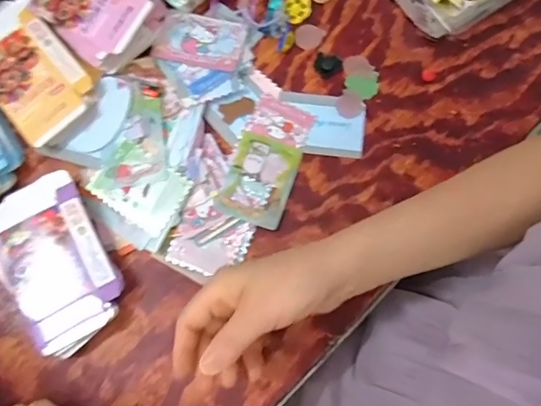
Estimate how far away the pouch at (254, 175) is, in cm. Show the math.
Opposite edges: (276, 139), (246, 221)
Actual size: about 8.5 cm
Size in pixels = sqrt((276 - 246)^2 + (221 - 139)^2) = 87 px
Focal length: about 480 px
Depth = focal length * actual size / size in pixels = 480 * 8.5 / 87 = 46.9 cm
